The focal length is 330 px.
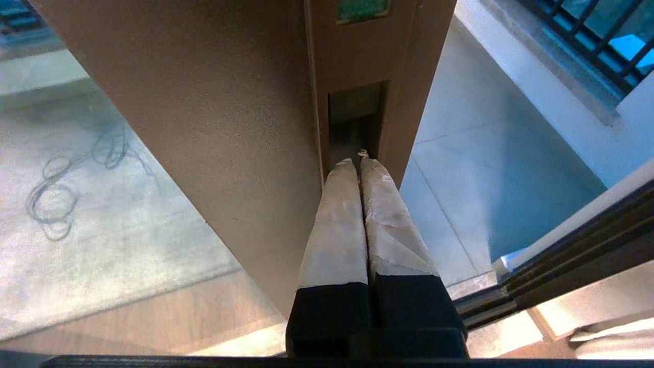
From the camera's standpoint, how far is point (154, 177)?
1.376 meters

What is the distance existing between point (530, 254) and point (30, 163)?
1942mm

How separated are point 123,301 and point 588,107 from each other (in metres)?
1.842

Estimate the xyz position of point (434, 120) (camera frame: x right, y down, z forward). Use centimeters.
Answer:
(49.3, -32.1, 152.5)

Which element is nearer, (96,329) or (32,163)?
(96,329)

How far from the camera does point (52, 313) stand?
1.118 meters

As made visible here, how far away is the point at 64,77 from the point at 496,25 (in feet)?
6.681

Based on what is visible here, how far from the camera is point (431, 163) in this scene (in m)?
1.411

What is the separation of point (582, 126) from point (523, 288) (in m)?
0.739

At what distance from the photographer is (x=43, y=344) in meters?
1.071

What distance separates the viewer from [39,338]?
1080mm

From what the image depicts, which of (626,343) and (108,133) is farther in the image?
(108,133)

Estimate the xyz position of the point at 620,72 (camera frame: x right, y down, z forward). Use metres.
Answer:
(1.091, -0.437, 1.218)

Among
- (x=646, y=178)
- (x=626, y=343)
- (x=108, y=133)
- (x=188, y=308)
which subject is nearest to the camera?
(x=646, y=178)

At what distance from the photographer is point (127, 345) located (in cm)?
107.0

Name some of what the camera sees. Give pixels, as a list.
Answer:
- small dark recessed handle (355,120)

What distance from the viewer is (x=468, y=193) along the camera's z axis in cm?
133.9

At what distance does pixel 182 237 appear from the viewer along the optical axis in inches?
49.19
